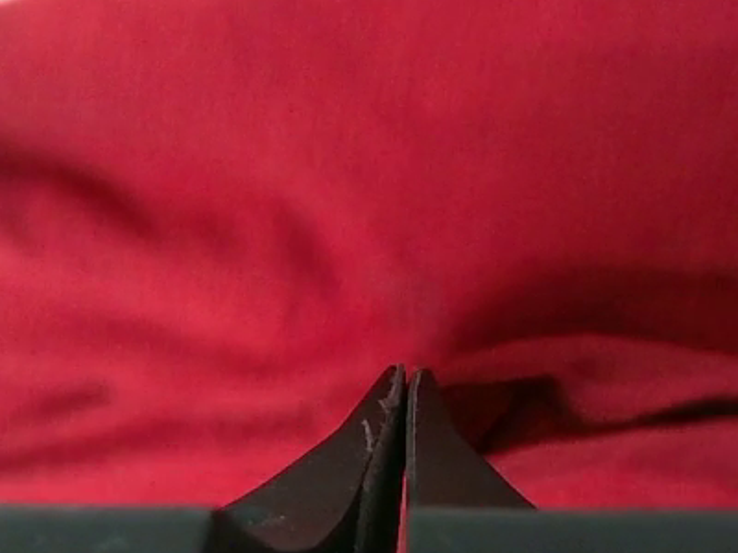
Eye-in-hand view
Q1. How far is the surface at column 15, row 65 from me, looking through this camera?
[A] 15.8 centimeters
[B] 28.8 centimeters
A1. [A] 15.8 centimeters

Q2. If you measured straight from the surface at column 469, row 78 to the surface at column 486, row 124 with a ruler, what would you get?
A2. 0.9 centimeters

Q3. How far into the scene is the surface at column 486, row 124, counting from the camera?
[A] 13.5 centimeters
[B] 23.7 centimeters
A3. [A] 13.5 centimeters

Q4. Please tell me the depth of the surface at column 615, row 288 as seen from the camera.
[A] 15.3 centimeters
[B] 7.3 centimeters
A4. [A] 15.3 centimeters

